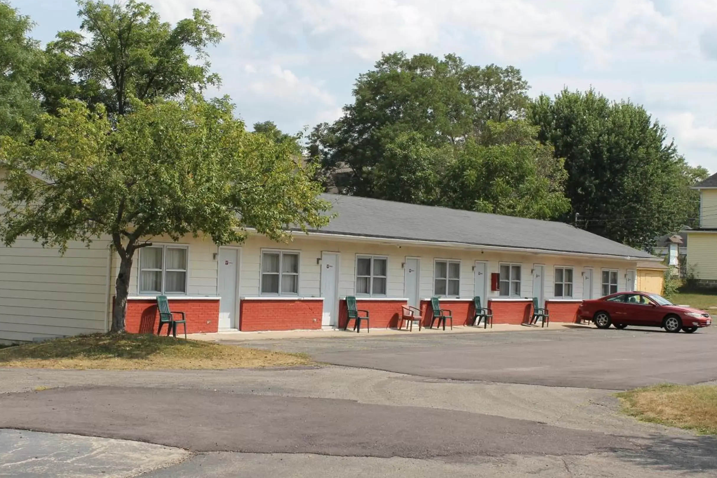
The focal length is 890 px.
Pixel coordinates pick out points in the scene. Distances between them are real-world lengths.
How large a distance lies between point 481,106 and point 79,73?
38.3 m

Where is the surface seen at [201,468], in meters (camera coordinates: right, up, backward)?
(-1.42, -2.07, -7.95)

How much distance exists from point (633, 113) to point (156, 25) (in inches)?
1167

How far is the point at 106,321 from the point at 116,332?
2608 mm

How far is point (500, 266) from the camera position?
33.3 meters

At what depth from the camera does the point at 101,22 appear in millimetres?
46602

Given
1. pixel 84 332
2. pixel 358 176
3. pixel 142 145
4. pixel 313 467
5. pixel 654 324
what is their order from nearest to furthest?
pixel 313 467, pixel 142 145, pixel 84 332, pixel 654 324, pixel 358 176

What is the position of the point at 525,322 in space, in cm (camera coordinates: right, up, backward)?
(640, -318, -3417)

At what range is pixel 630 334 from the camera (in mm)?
29482

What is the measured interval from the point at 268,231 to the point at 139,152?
10.4ft

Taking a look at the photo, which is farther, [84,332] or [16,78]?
[16,78]

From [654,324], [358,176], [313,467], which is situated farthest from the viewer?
[358,176]

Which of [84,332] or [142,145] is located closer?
[142,145]

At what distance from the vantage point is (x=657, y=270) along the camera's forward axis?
44.7 m

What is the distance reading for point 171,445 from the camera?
29.0 ft

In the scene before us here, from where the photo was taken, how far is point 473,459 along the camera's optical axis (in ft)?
28.7

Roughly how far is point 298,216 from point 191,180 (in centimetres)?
301

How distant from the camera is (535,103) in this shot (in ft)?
193

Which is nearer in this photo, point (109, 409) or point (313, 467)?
point (313, 467)

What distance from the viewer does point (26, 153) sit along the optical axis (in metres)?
17.3

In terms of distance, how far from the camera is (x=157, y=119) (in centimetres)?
1731

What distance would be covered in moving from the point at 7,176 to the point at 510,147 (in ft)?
114

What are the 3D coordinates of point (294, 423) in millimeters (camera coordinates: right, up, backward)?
(-744, -2155, -10333)
